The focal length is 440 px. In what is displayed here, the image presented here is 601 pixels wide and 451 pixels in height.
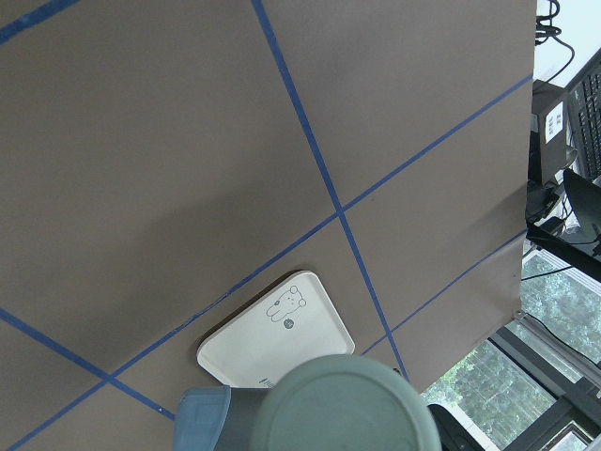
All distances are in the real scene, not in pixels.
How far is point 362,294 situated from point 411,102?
1.171 feet

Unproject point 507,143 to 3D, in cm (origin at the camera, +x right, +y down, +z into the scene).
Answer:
(36.9, -15.0, 77.6)

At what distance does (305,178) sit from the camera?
0.580 metres

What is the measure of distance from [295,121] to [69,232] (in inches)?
10.98

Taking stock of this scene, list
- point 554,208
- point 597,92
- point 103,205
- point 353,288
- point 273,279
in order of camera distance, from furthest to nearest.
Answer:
point 554,208 > point 597,92 > point 353,288 > point 273,279 > point 103,205

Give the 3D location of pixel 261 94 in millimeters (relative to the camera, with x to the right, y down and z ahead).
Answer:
(-43, -147, 482)

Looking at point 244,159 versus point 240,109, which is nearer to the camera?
point 240,109

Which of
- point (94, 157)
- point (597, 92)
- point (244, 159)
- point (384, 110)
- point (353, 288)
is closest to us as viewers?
point (94, 157)

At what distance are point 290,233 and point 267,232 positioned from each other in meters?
0.040

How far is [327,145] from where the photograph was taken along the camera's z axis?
56.8cm

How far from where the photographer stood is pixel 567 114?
3.293 feet

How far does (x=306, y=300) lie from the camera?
2.363 ft

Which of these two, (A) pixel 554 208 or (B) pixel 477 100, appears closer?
(B) pixel 477 100

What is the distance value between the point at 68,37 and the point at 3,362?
0.371 metres

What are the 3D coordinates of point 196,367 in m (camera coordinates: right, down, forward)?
(-0.161, 0.217, 0.674)

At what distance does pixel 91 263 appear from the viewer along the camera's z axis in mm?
487

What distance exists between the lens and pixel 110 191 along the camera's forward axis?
0.454 metres

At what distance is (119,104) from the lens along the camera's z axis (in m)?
0.413

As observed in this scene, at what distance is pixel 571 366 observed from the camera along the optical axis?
3.752 ft

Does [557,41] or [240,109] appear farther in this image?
[557,41]

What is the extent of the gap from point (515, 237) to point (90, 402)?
90.1 centimetres

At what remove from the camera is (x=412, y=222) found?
2.492 ft

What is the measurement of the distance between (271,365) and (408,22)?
22.70 inches
